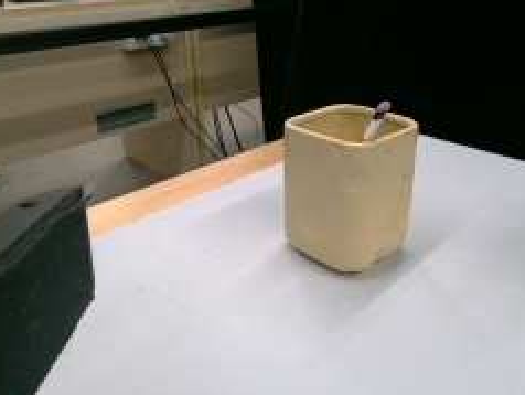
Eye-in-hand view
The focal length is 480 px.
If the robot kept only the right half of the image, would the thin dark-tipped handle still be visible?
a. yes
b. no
a
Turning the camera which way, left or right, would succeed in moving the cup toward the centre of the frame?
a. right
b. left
a
